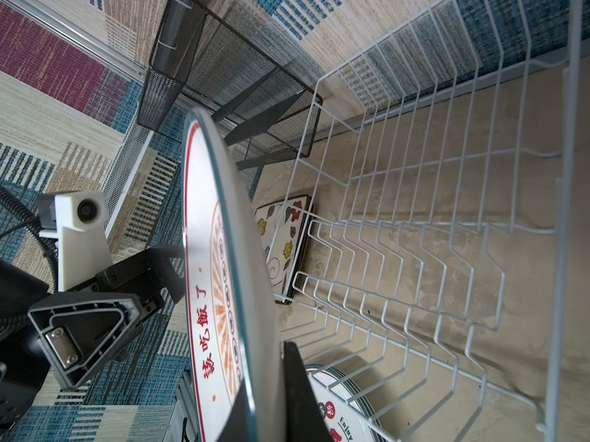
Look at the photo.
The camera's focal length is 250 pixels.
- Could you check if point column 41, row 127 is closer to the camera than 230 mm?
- nope
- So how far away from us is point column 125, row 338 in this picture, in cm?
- 17.8 cm
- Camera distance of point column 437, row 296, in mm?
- 319 mm
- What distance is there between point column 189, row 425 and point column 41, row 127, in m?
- 0.793 m
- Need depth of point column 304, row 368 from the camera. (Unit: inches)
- 3.1 in
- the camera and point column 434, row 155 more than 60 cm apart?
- nope
